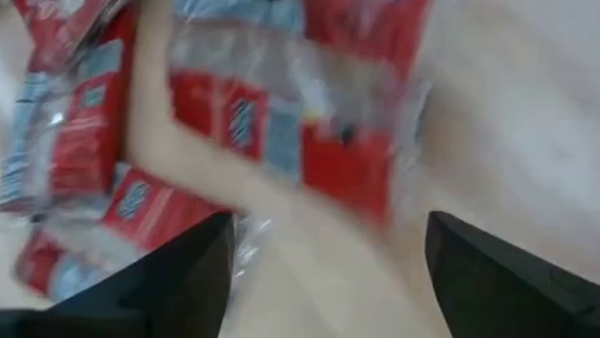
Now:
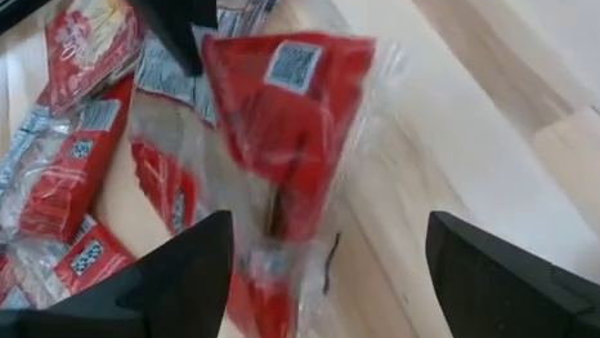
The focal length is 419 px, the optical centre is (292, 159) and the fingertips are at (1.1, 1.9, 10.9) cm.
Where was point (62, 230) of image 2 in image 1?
[96, 179]
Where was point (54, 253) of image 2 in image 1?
[94, 207]
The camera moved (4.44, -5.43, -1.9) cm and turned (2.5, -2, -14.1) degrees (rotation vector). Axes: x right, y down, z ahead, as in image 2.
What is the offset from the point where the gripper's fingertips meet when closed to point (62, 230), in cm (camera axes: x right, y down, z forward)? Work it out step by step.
In image 1: (96, 179)
Lens distortion: small
With the camera's turn undone = (96, 179) rotated by (-2.5, 2, 14.1) degrees = (112, 151)
Disparity in y = 151 - 230 = -79 px
Pixels from centre = 151 - 159 = -8 px
Depth = (focal length · move down - pixels from centre · move ahead) / disparity = (419 · (-5.43) - (-8) · (-1.9)) / (-79) = (-2275.17 - 15.2) / (-79) = -2290.37 / (-79) = 29.0 cm
Right of the camera = (x - centre x) · depth / focal length = (62 - 292) · 29.0 / 419 = -15.9 cm
Down from the camera = (y - centre y) · depth / focal length = (230 - 159) · 29.0 / 419 = 4.9 cm
Offset = (right, down, depth) - fingertips = (-15.9, 4.9, 29.0) - (1.1, 1.9, 10.9) = (-17.0, 3.0, 18.1) cm
Would closing now pinch that exact spot? no
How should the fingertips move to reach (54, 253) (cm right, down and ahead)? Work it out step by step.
In image 1: (94, 207)
Lens distortion: small
With the camera's turn undone = (94, 207) rotated by (-2.5, 2, 14.1) degrees = (103, 177)
Disparity in y = 177 - 253 = -76 px
Pixels from centre = 177 - 159 = 18 px
Depth = (focal length · move down - pixels from centre · move ahead) / disparity = (419 · (-5.43) - 18 · (-1.9)) / (-76) = (-2275.17 - (-34.2)) / (-76) = -2240.97 / (-76) = 29.5 cm
Right of the camera = (x - centre x) · depth / focal length = (54 - 292) · 29.5 / 419 = -16.8 cm
Down from the camera = (y - centre y) · depth / focal length = (253 - 159) · 29.5 / 419 = 6.6 cm
Offset = (right, down, depth) - fingertips = (-16.8, 6.6, 29.5) - (1.1, 1.9, 10.9) = (-17.9, 4.7, 18.6) cm
Would closing now pinch that exact spot? no
